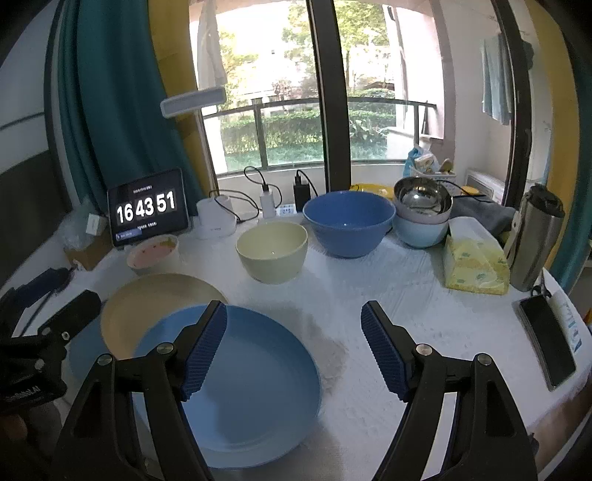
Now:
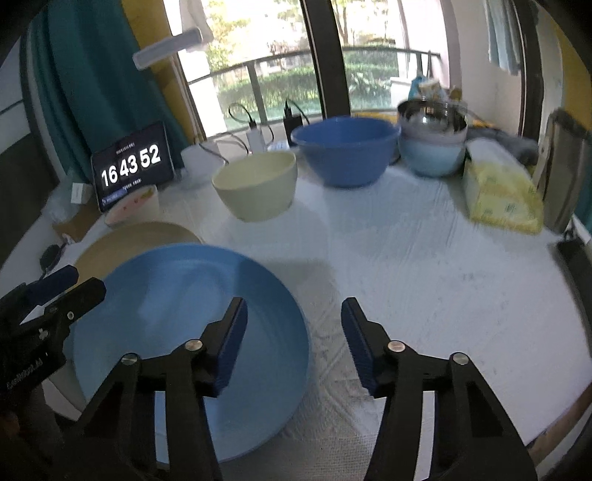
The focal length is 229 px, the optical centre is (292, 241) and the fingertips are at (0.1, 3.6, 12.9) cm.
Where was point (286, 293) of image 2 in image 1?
[300, 345]
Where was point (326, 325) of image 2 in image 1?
[330, 370]
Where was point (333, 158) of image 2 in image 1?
[338, 236]
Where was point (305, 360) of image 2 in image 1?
[317, 394]
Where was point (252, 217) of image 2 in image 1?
[268, 280]
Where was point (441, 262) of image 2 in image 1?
[417, 324]
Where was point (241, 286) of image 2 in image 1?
[264, 339]
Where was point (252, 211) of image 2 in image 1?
[269, 276]
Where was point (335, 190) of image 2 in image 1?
[336, 259]
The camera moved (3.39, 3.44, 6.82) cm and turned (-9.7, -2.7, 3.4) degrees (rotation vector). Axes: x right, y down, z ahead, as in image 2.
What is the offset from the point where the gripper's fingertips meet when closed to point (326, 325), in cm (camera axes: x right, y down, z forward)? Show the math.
In image 1: (330, 370)
Lens distortion: too large to triangulate
Estimated depth ≈ 17.5 cm
Right of the camera ≈ 2.7 cm
Down from the camera ≈ 6.7 cm
From the fingertips = (right, down, depth) − fingertips = (2.7, 6.7, 17.5) − (0.1, 3.6, 12.9) = (2.6, 3.1, 4.6) cm
Between the fingers? no
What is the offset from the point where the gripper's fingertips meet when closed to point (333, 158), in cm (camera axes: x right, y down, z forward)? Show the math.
In image 1: (338, 236)
Lens distortion: too large to triangulate
Estimated depth ≈ 26.8 cm
Right of the camera ≈ 5.1 cm
Down from the camera ≈ -10.4 cm
From the fingertips = (right, down, depth) − fingertips = (5.1, -10.4, 26.8) − (0.1, 3.6, 12.9) = (5.0, -14.0, 13.9) cm
Between the fingers? no
